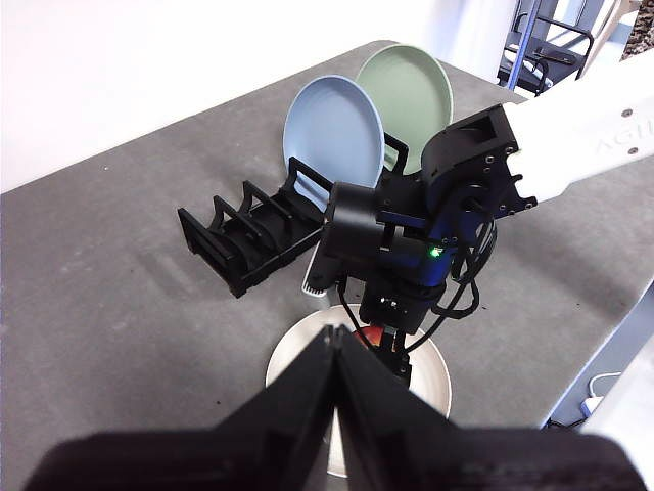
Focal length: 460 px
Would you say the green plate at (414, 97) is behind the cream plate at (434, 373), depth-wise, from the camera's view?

yes

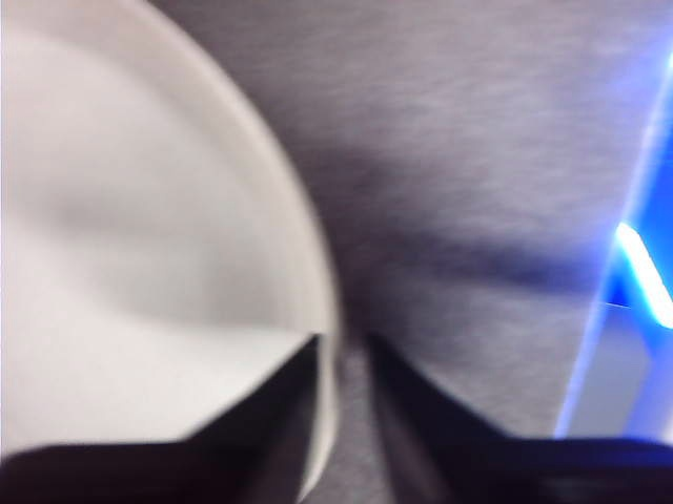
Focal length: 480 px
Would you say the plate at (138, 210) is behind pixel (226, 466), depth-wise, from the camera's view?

yes

